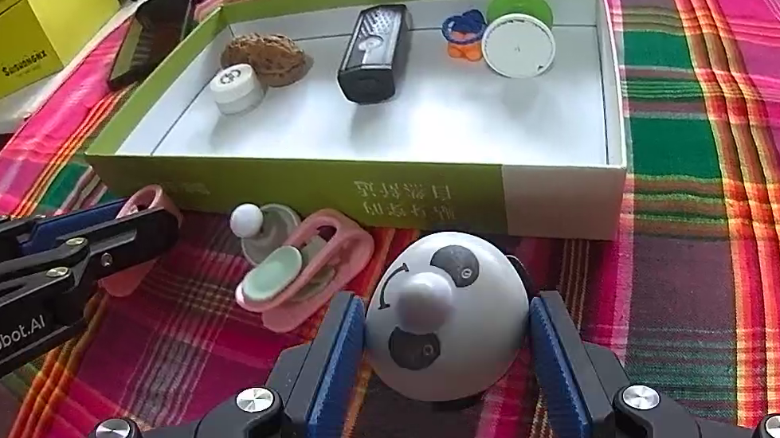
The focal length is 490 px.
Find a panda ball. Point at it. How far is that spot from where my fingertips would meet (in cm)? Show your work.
Where the fingertips would meet: pixel (444, 317), depth ≈ 12.9 cm
Panda ball: pixel (446, 318), depth ≈ 11.2 cm
Ahead = object depth - fingertip depth = 11.2 - 12.9 = -1.7 cm
Right of the fingertips ≈ 0.0 cm
Down from the fingertips ≈ -0.5 cm
Total distance = √(ahead² + right² + down²) = √((-1.7)² + 0.0² + (-0.5)²) = 1.8 cm
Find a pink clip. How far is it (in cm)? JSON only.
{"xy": [141, 199], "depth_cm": 17.9}
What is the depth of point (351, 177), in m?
0.16
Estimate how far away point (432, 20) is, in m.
0.27
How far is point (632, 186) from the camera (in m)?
0.17
